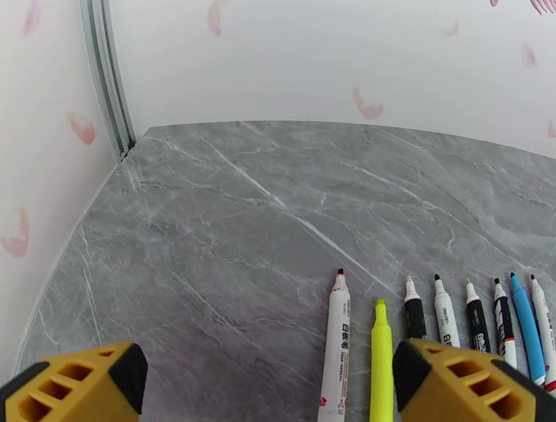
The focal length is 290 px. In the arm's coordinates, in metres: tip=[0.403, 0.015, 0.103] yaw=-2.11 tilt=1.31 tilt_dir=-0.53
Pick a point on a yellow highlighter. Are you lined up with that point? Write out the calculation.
Yellow highlighter: pixel (381, 334)
Where the gripper would land if lowered straight down: (278, 407)
Gap right in the image ≈ 0.071 m
Gap up in the image ≈ 0.043 m
Image right, in the arm's axes = (cos(yaw), sin(yaw)) = (cos(-2.11), sin(-2.11)) = (-0.513, -0.858)
Image up, in the arm's axes = (-sin(yaw), cos(yaw)) = (0.858, -0.513)
Move = gap right × image right + gap up × image up = 0.071 × (-0.513, -0.858) + 0.043 × (0.858, -0.513) = (0.000, -0.083) m
Goal = tip + move = (0.403, 0.015) + (0.000, -0.083) = (0.403, -0.068) m
Distance to move = √(0.000² + (-0.083)²) = 0.083 m
Lined up (within 0.02 m)? 0.083 ≥ 0.02, so no
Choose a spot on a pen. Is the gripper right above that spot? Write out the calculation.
Pen: pixel (336, 355)
Where the gripper would land if lowered straight down: (278, 407)
Gap right in the image ≈ 0.036 m
Gap up in the image ≈ 0.031 m
Image right, in the arm's axes = (cos(yaw), sin(yaw)) = (cos(-2.11), sin(-2.11)) = (-0.513, -0.858)
Image up, in the arm's axes = (-sin(yaw), cos(yaw)) = (0.858, -0.513)
Move = gap right × image right + gap up × image up = 0.036 × (-0.513, -0.858) + 0.031 × (0.858, -0.513) = (0.008, -0.047) m
Goal = tip + move = (0.403, 0.015) + (0.008, -0.047) = (0.411, -0.032) m
Distance to move = √(0.008² + (-0.047)²) = 0.048 m
Lined up (within 0.02 m)? 0.048 ≥ 0.02, so no
